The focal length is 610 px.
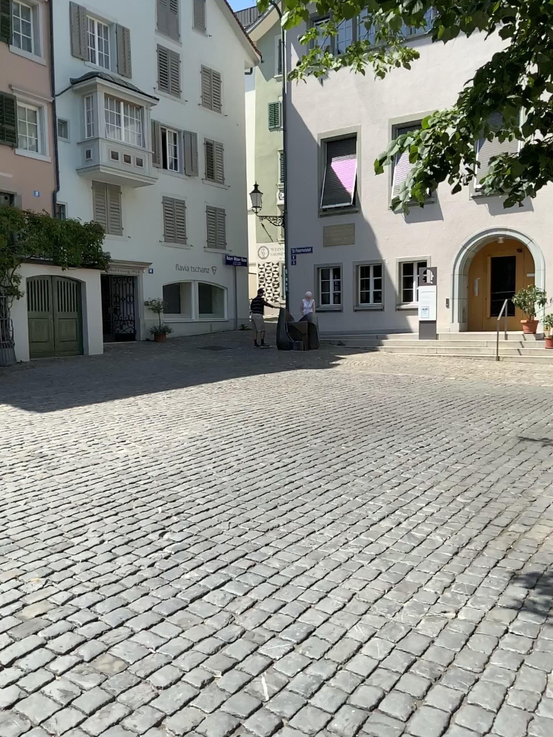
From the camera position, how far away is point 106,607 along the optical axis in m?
3.12

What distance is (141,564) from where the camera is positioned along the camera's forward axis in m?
3.64

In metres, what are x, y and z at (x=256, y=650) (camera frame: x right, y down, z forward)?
(-0.09, 1.25, 2.69)

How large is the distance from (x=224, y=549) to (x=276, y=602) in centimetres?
78

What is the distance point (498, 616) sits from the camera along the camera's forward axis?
2.92 m

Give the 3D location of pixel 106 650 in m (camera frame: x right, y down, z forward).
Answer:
(-0.76, 1.26, 2.72)

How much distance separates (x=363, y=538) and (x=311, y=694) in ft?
5.28

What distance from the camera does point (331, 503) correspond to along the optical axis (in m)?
4.63

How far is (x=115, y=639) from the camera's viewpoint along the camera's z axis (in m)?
2.82

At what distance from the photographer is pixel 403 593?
3.17m

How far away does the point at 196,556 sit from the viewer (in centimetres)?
376

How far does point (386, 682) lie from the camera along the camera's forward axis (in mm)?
2459

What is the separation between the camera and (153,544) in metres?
3.95

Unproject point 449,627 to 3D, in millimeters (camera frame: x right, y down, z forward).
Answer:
(791, 1204, 2830)
